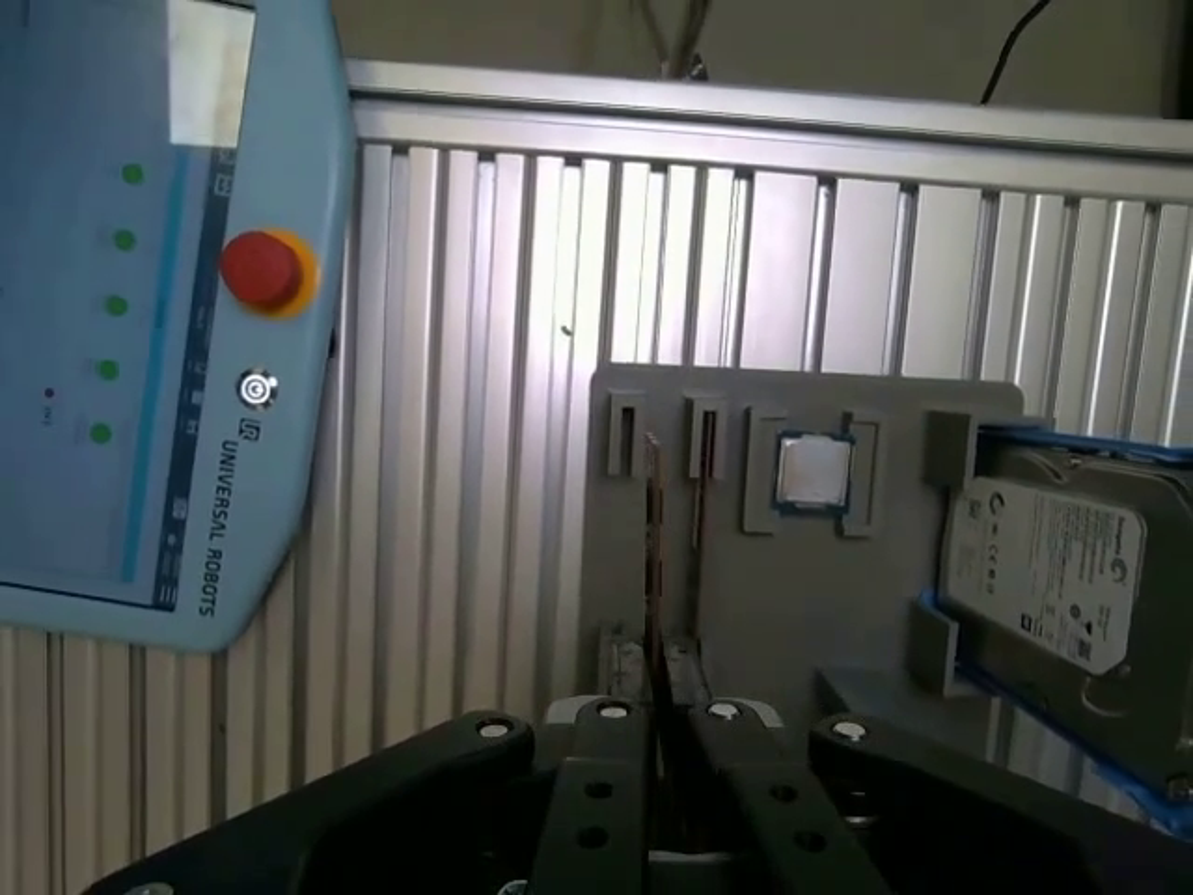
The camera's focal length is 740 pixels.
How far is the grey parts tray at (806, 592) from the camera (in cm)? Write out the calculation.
Physical size: about 16.6 cm
Edges: (790, 716), (808, 375)
Size in pixels = sqrt((808 - 790)^2 + (716 - 375)^2) = 341 px
Depth = focal length * physical size / size in pixels = 740 * 16.6 / 341 = 36.0 cm
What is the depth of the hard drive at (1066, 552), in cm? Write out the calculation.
Physical size: about 10.9 cm
Edges: (1066, 437), (1066, 735)
Size in pixels = 735 - 437 = 298 px
Depth = focal length * physical size / size in pixels = 740 * 10.9 / 298 = 27.1 cm
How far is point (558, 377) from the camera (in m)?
0.350
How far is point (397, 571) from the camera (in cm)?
35.7
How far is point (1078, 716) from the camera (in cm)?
25.8
